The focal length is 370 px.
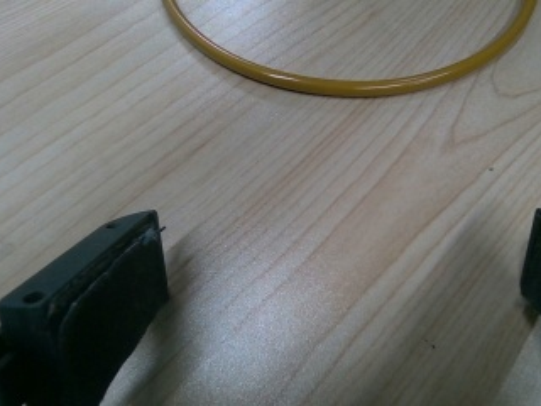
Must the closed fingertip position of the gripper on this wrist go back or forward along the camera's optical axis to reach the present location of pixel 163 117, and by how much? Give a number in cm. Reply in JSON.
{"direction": "forward", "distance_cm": 2.6}

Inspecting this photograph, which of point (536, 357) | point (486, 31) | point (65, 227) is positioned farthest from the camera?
point (486, 31)

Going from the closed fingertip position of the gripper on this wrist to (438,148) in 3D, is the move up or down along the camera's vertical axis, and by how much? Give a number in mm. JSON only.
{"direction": "up", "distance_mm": 27}

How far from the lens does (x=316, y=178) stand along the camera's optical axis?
121mm

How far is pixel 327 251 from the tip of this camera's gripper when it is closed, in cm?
0.8

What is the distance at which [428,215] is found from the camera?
0.11 meters

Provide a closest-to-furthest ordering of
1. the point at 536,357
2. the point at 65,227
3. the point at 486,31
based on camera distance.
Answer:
1. the point at 536,357
2. the point at 65,227
3. the point at 486,31

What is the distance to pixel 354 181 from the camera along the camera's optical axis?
0.12m

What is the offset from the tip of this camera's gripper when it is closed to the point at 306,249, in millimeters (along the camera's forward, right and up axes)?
(-2, -9, -6)

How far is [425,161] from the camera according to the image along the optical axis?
0.393 feet

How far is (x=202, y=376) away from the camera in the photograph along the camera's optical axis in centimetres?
10.0

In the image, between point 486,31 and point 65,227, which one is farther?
point 486,31

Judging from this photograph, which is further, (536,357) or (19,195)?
(19,195)

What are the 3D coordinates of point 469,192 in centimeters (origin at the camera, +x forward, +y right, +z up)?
(11.3, 6.4, 0.4)

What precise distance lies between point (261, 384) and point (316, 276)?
3.2 centimetres

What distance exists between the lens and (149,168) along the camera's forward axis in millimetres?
128

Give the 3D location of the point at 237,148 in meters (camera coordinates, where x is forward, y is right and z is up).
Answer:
(0.129, -0.011, 0.019)

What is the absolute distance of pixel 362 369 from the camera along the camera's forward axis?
95mm

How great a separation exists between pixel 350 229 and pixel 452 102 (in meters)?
0.07

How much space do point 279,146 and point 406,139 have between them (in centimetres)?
4.4

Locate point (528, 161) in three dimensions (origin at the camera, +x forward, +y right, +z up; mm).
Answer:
(116, 87, 14)

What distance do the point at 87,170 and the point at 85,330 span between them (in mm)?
81

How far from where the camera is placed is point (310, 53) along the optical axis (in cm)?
14.5

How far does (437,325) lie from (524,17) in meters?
0.14

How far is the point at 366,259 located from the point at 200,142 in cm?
6.9

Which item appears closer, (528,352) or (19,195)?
(528,352)

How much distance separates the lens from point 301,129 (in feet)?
0.43
